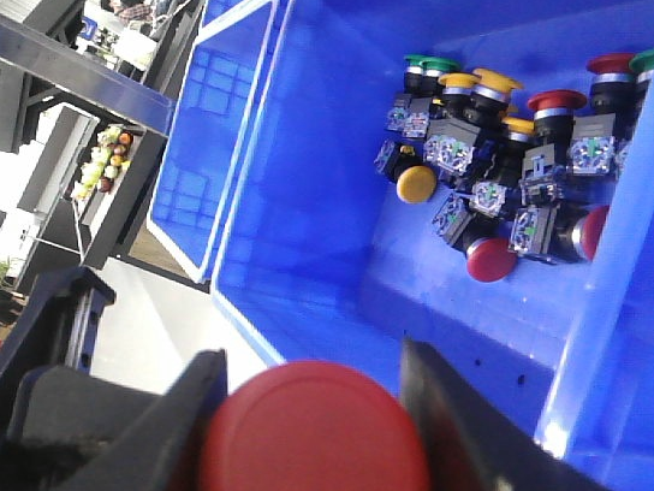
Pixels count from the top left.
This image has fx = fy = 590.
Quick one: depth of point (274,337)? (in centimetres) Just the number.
45.6
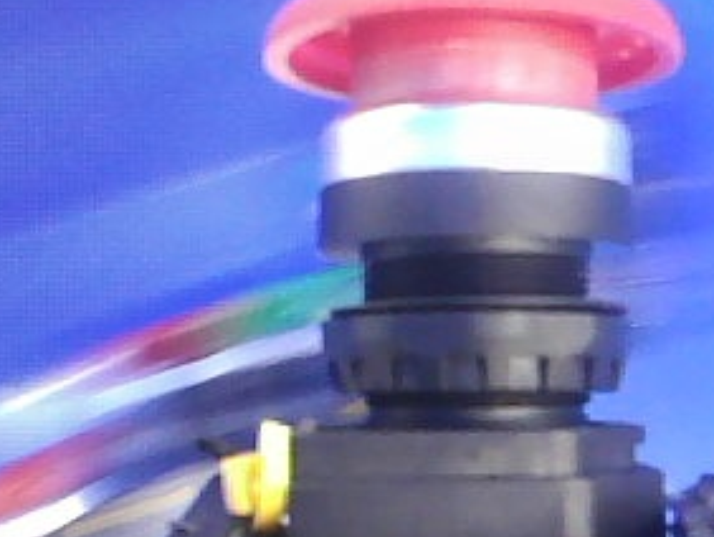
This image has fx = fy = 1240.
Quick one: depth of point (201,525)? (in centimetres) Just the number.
11.2
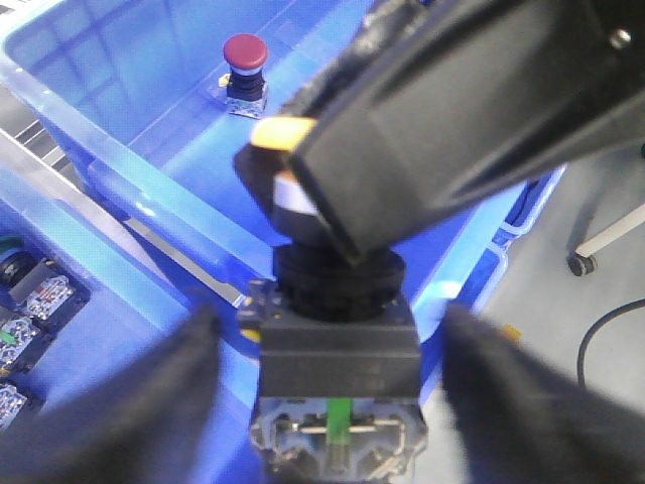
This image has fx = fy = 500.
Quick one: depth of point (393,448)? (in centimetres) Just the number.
11.4
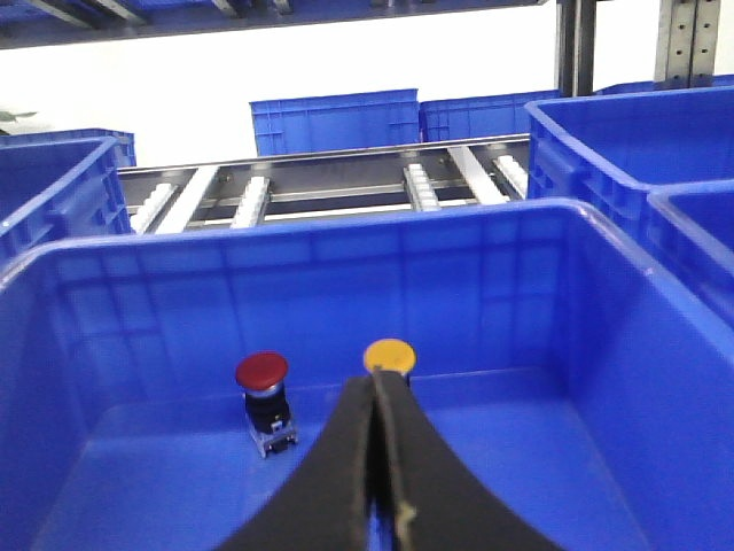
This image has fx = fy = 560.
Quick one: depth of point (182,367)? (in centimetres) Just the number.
47.5
